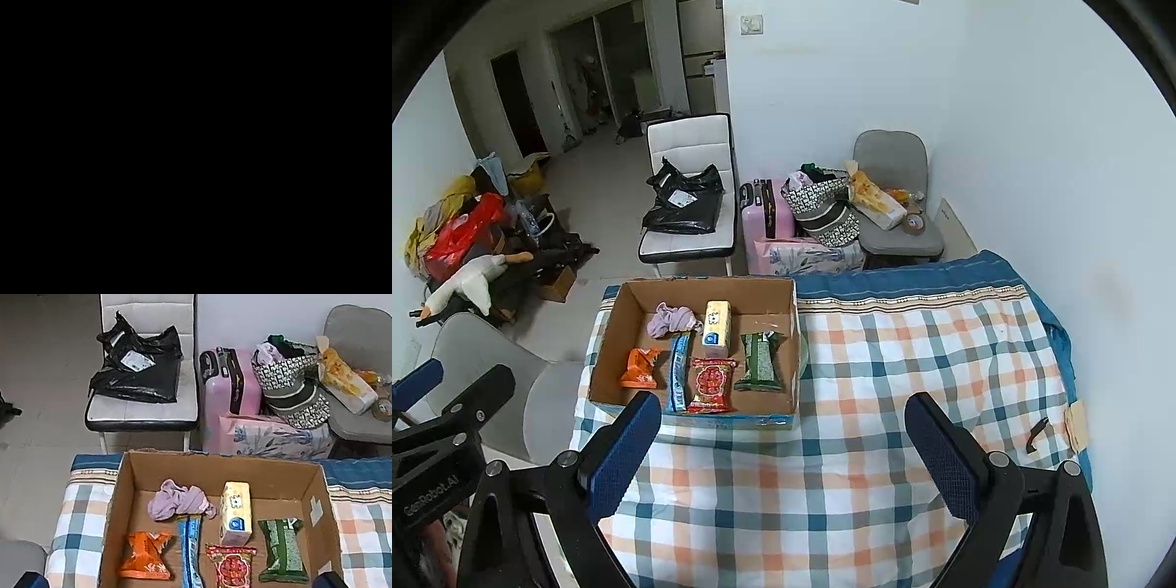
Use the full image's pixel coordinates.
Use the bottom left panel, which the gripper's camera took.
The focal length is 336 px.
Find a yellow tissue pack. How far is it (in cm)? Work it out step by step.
Position in the image: (237, 512)
Opposite edges: (235, 481), (236, 546)
Size in pixels = sqrt((236 - 235)**2 + (546 - 481)**2) = 65 px
True size ~ 10.5 cm
Distance from the camera = focal length * true size / size in pixels = 336 * 10.5 / 65 = 54.3 cm
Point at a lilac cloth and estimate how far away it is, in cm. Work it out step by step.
Position in the image: (179, 500)
Opposite edges: (148, 502), (206, 496)
Size in pixels = sqrt((206 - 148)**2 + (502 - 496)**2) = 58 px
True size ~ 9.7 cm
Distance from the camera = focal length * true size / size in pixels = 336 * 9.7 / 58 = 56.2 cm
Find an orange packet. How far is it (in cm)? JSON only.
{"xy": [146, 554], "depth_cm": 47.9}
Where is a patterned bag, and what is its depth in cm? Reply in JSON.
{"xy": [291, 378], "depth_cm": 114.1}
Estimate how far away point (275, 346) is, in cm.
126.5
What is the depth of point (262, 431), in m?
1.255
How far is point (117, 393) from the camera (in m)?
1.221
